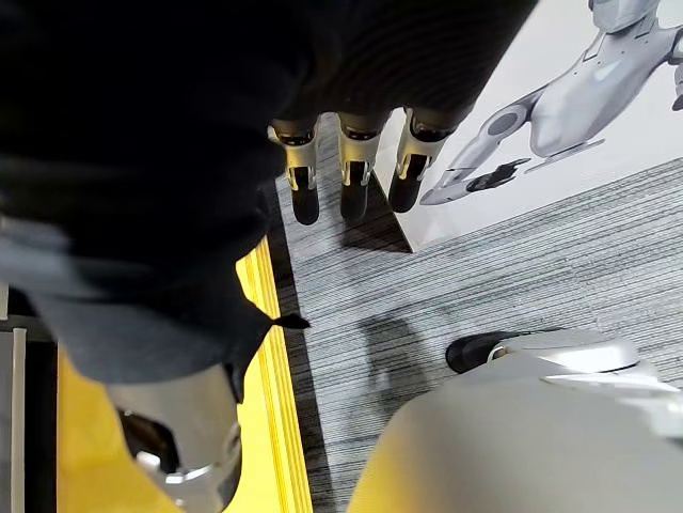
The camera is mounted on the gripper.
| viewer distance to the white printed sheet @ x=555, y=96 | 30.0 centimetres |
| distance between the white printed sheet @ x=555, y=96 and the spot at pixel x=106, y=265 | 38.8 centimetres |
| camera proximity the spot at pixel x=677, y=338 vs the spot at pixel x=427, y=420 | the spot at pixel x=427, y=420 |
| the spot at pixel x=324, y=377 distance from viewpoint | 61.0 centimetres |
